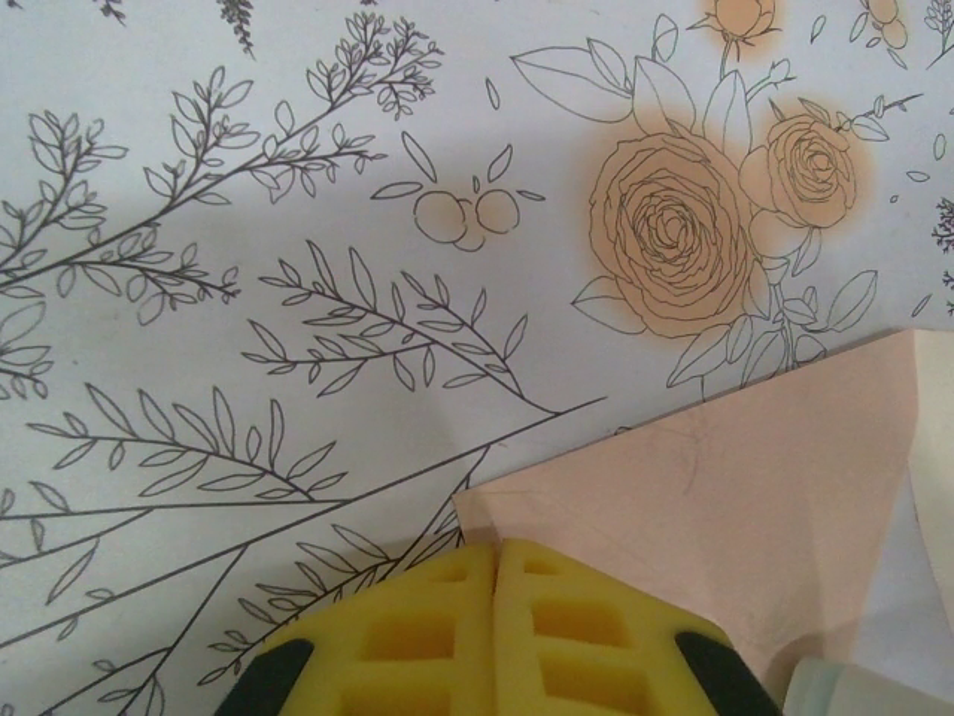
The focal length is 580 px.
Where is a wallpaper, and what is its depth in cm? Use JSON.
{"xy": [346, 261], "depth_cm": 9.3}
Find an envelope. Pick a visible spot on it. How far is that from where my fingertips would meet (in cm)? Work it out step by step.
Where the fingertips would meet: pixel (493, 571), depth: about 9.4 cm
Envelope: pixel (740, 507), depth: about 11.2 cm
Ahead = object depth - fingertip depth = 11.2 - 9.4 = 1.8 cm
Right of the fingertips: about 4.8 cm
Down from the fingertips: about -0.6 cm
Straight-line distance = sqrt(ahead^2 + right^2 + down^2) = sqrt(1.8^2 + 4.8^2 + (-0.6)^2) = 5.2 cm
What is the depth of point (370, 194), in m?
0.095
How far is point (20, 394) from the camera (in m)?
0.077
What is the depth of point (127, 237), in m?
0.083
